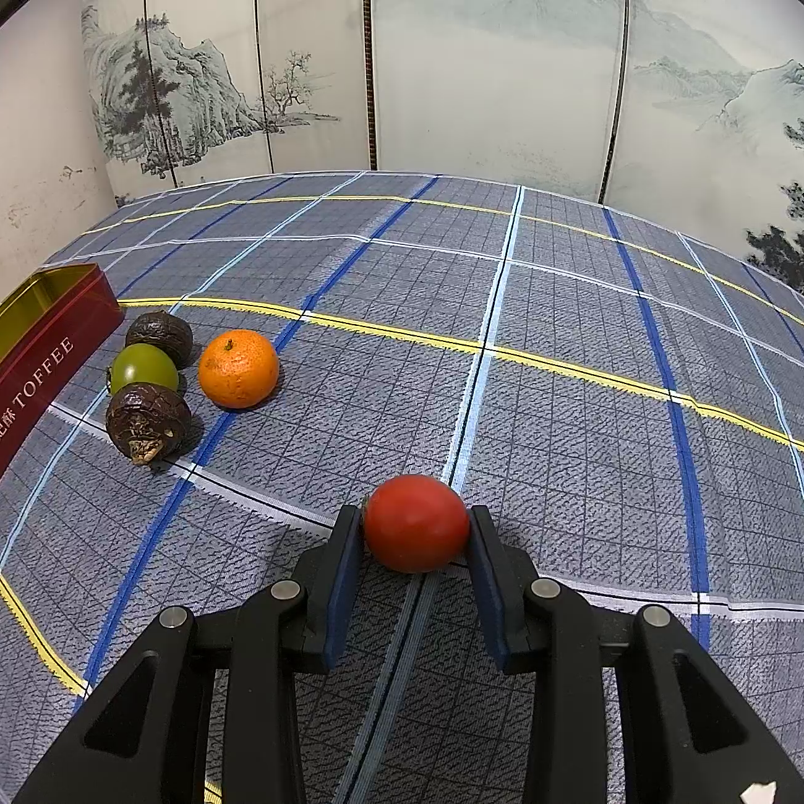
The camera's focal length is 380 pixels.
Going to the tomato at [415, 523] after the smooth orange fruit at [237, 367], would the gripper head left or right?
right
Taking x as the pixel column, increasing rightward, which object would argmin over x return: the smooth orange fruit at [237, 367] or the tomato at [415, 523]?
the smooth orange fruit
